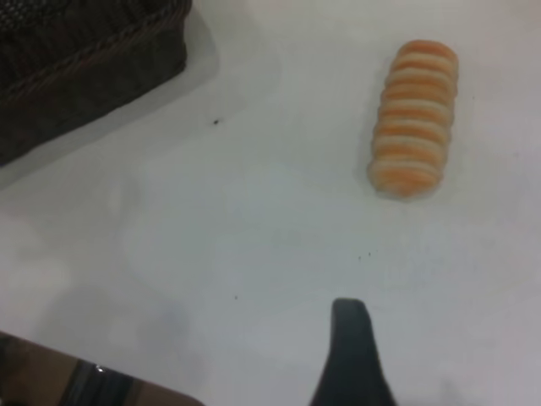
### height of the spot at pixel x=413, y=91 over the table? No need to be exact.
Measured up from the table, the spot at pixel x=413, y=91 is at 4 centimeters.

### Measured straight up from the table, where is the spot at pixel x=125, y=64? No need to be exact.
The spot at pixel x=125, y=64 is 6 centimeters above the table.

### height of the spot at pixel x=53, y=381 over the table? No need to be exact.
Measured up from the table, the spot at pixel x=53, y=381 is at 0 centimeters.

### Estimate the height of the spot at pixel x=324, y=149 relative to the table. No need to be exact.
Measured up from the table, the spot at pixel x=324, y=149 is at 0 centimeters.

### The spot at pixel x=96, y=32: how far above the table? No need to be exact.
Relative to the table, the height of the spot at pixel x=96, y=32 is 3 centimeters.

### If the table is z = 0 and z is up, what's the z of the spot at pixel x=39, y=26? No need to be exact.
Measured up from the table, the spot at pixel x=39, y=26 is at 5 centimeters.

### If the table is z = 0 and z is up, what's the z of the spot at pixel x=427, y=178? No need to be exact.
Relative to the table, the height of the spot at pixel x=427, y=178 is 4 centimeters.

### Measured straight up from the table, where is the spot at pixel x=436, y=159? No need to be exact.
Measured up from the table, the spot at pixel x=436, y=159 is at 4 centimeters.

